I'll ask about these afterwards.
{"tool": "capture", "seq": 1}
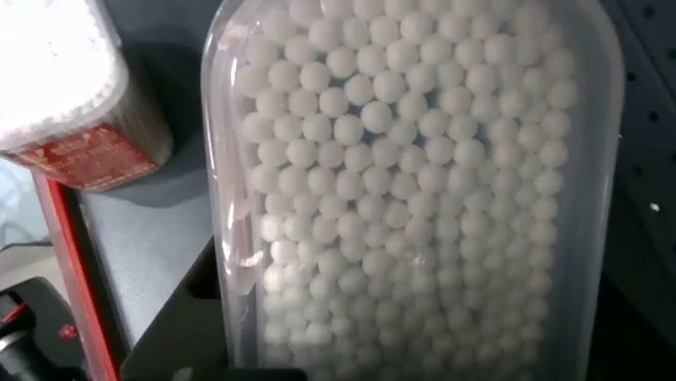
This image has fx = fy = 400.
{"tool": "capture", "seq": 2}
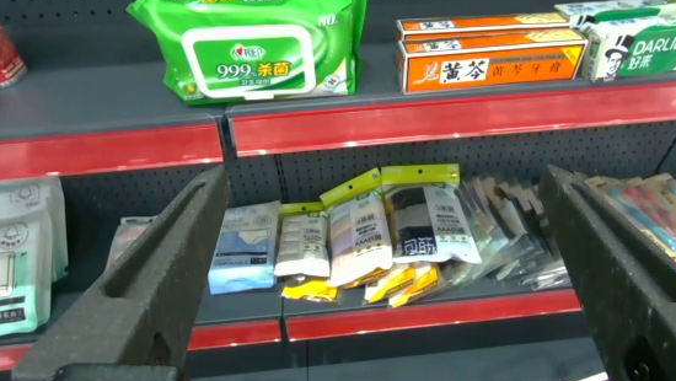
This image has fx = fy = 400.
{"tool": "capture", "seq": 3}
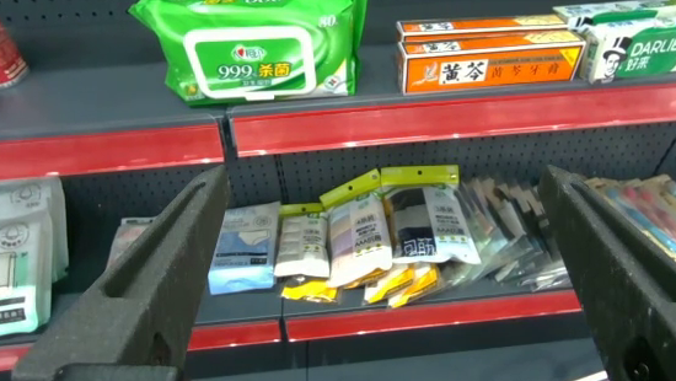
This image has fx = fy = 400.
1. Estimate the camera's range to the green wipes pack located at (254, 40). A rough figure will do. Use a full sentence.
The depth of the green wipes pack located at (254, 40) is 0.37m.
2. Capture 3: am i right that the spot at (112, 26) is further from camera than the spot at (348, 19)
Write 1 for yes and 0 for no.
1
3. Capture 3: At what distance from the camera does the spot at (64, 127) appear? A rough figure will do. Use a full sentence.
The camera sees the spot at (64, 127) at a depth of 0.42m.
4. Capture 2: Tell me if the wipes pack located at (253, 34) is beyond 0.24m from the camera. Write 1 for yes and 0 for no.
1
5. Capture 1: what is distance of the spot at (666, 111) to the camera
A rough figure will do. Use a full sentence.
The distance from the camera to the spot at (666, 111) is 0.21m.
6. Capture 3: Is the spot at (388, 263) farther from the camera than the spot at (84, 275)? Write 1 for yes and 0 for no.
0
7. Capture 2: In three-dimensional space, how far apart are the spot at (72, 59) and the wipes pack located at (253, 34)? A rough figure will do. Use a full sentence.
The distance separating the spot at (72, 59) and the wipes pack located at (253, 34) is roughly 0.32m.
